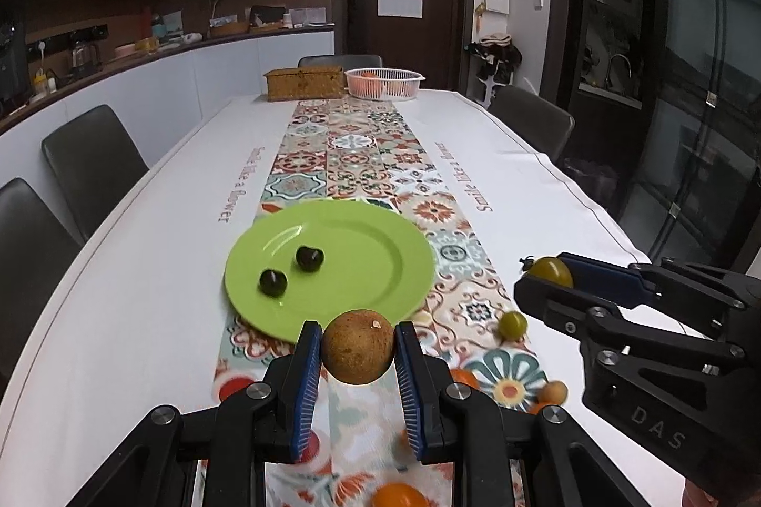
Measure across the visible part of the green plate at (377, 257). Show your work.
Actual size ~ 21.8 cm
Opposite edges: (224, 285), (430, 248)
Size in the image = sqrt((430 - 224)**2 + (285 - 248)**2) = 209 px
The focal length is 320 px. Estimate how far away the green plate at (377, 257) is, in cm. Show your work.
Distance = focal length * actual size / size in the image = 320 * 21.8 / 209 = 33.4 cm
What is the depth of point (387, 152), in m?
0.605
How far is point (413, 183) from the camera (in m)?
0.505
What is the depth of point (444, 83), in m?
2.235
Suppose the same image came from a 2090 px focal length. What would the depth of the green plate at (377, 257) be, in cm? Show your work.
Distance = focal length * actual size / size in the image = 2090 * 21.8 / 209 = 218.0 cm
